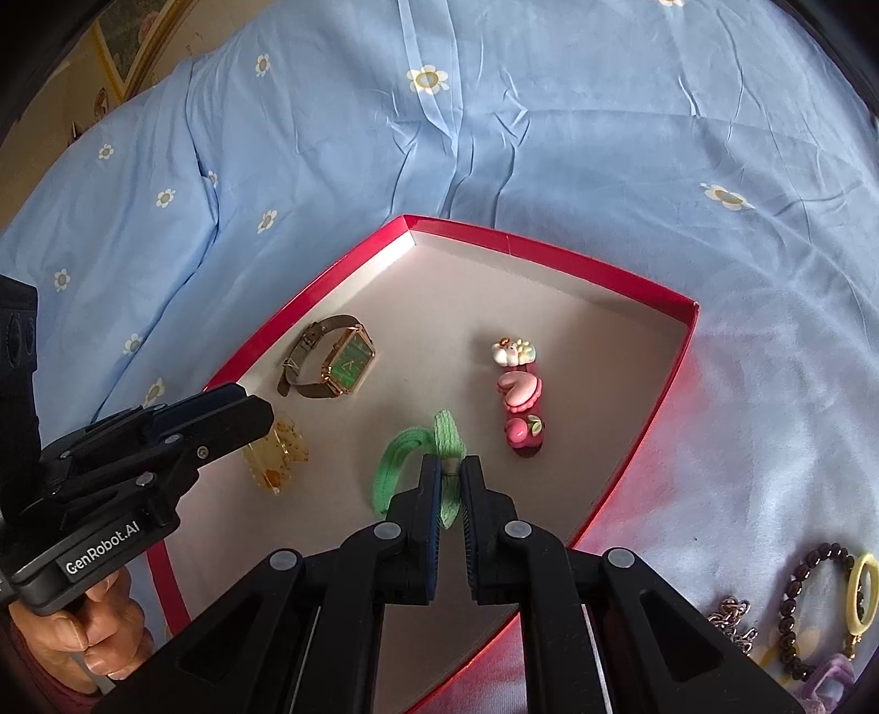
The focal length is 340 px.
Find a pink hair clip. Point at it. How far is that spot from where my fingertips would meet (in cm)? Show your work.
Where the fingertips would meet: at (449, 470), depth ≈ 12.9 cm
Pink hair clip: at (520, 385), depth ≈ 13.9 cm
Ahead = object depth − fingertip depth = 13.9 − 12.9 = 1.0 cm
Right of the fingertips ≈ 3.0 cm
Down from the fingertips ≈ -3.3 cm
Straight-line distance = √(ahead² + right² + down²) = √(1.0² + 3.0² + (-3.3)²) = 4.6 cm
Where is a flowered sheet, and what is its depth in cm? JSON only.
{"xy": [691, 145], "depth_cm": 19.5}
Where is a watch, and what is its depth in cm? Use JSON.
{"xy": [343, 370], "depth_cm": 17.4}
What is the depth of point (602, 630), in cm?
5.1
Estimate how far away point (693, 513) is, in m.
0.095
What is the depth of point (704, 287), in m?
0.135
